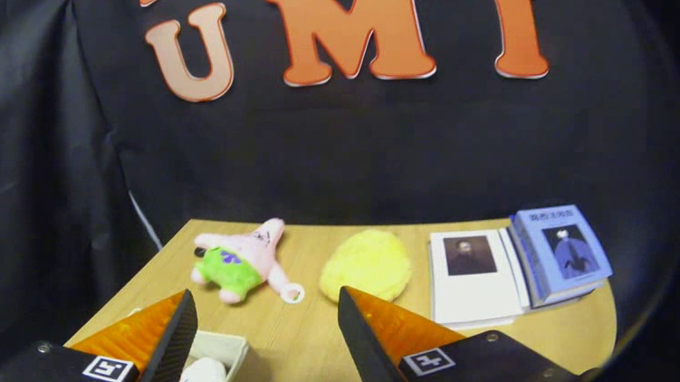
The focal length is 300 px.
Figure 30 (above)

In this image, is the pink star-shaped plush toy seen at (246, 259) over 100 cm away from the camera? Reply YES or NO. NO
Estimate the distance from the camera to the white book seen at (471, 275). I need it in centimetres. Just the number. 52.5
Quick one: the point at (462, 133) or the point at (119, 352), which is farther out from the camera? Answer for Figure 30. point at (462, 133)
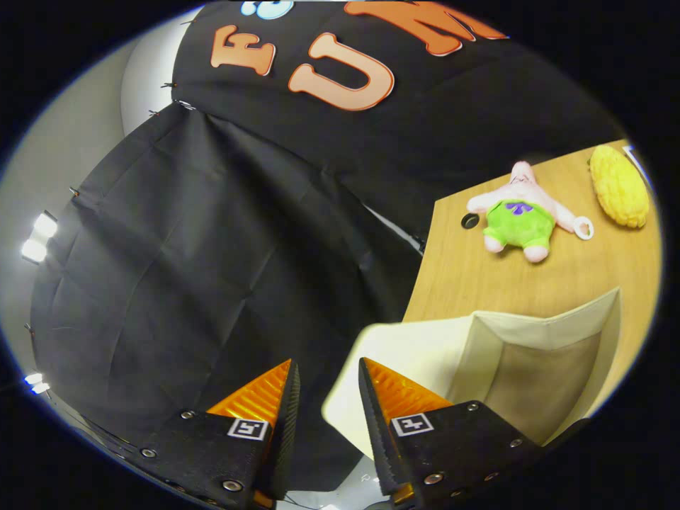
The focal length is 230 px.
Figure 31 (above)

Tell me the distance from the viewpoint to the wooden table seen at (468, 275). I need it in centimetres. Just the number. 46.1
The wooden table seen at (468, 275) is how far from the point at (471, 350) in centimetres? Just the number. 29.2
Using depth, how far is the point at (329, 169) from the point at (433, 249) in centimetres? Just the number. 59.9
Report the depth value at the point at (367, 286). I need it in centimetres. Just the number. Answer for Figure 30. 47.3
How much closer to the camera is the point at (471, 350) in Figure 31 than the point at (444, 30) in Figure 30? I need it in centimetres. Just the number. 35.9
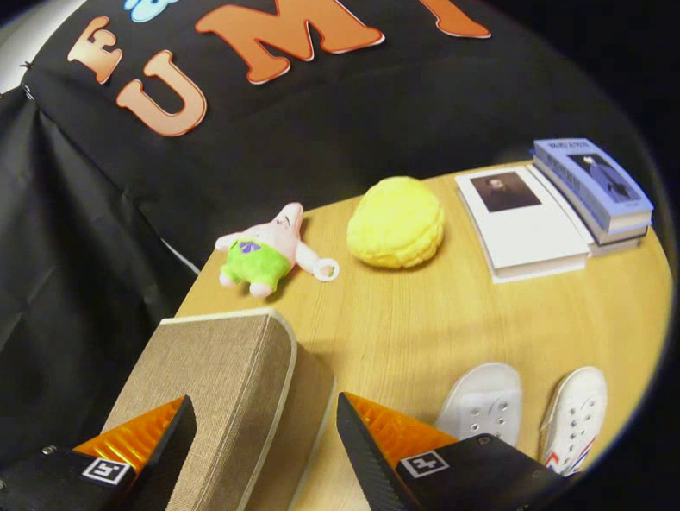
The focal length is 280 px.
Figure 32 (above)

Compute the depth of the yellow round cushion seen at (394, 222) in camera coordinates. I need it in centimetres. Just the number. 40.4
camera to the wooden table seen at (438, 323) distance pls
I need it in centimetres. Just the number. 35.1
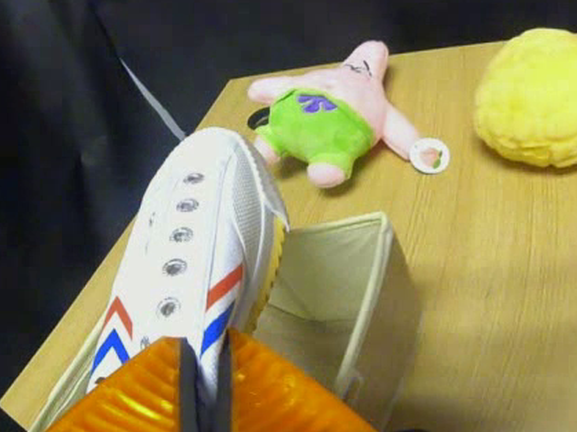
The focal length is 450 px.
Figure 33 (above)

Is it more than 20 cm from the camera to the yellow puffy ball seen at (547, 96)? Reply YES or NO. YES
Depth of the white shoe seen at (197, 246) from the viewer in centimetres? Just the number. 16.0
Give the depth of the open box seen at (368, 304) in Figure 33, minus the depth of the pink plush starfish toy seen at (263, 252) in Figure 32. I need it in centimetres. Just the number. -25.8
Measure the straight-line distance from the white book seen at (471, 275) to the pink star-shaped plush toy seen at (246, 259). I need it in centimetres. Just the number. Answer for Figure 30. 44.2
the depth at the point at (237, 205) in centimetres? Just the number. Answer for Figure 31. 79.1
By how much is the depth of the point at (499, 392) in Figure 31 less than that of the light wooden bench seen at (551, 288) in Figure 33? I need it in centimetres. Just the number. 11.7
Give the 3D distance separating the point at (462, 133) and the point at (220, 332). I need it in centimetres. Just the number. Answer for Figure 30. 73.2
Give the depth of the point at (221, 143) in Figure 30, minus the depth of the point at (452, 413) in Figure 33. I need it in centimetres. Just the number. 52.6
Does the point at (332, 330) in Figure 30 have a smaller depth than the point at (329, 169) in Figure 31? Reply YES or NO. YES
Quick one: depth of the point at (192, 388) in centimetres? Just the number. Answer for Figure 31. 59.5
